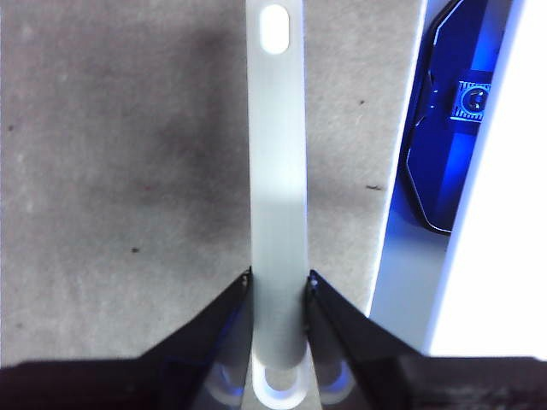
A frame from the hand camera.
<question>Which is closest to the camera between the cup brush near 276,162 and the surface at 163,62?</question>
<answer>The cup brush near 276,162.</answer>
